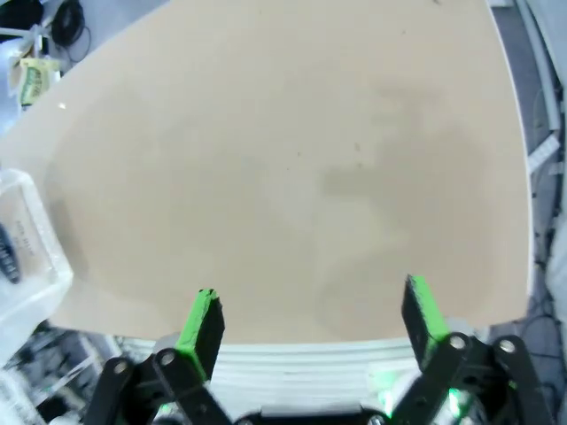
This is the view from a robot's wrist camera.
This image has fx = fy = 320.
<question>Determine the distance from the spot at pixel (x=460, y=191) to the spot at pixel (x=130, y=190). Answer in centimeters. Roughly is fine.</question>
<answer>51 cm</answer>
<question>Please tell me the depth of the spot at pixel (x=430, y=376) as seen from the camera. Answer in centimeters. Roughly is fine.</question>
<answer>8 cm</answer>
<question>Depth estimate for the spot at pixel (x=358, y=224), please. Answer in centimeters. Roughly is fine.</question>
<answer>41 cm</answer>
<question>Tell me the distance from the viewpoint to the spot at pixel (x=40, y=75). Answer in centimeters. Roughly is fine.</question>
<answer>142 cm</answer>
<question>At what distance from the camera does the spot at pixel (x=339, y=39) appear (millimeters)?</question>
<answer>370 mm</answer>
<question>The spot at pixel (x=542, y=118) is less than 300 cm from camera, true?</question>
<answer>Yep</answer>
